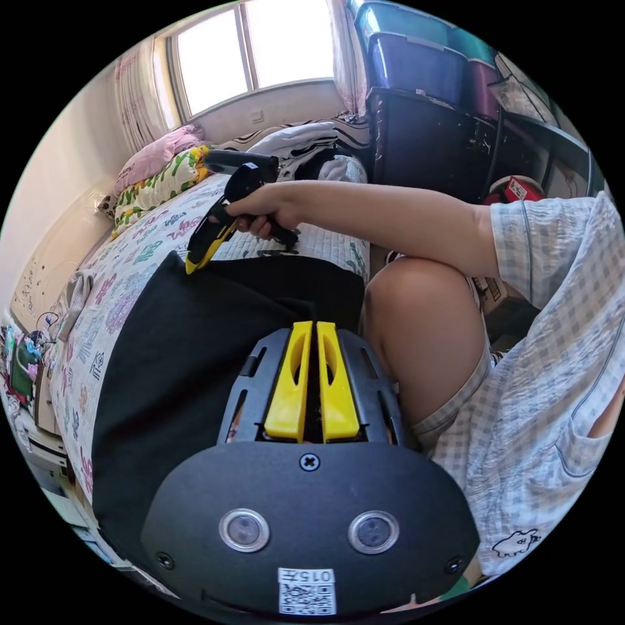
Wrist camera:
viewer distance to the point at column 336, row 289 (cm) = 28
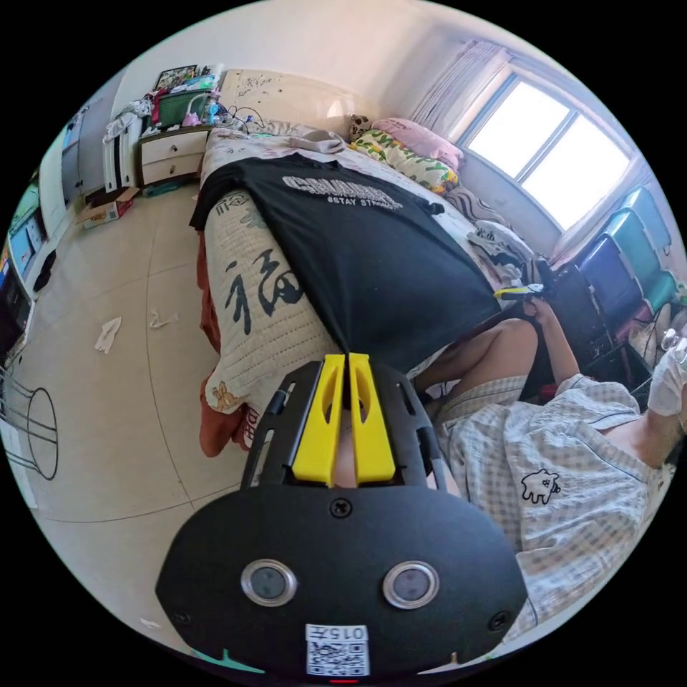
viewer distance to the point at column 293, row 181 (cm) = 40
